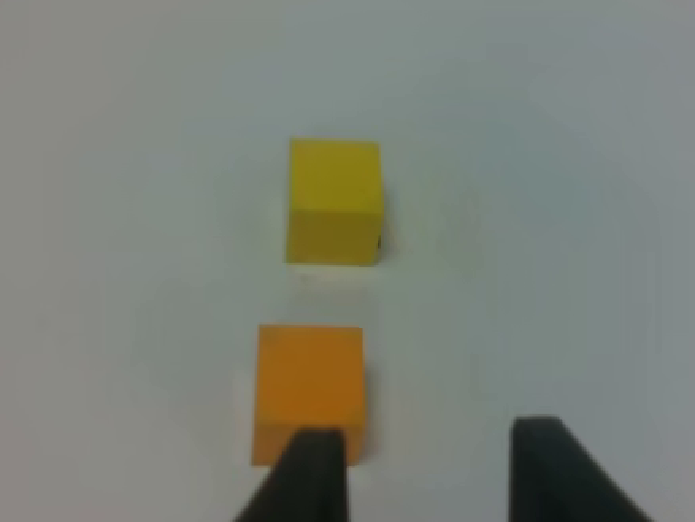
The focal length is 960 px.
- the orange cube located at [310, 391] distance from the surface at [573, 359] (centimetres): 12.9
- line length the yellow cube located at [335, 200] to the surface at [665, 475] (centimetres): 17.5
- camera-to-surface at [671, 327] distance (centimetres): 43.7
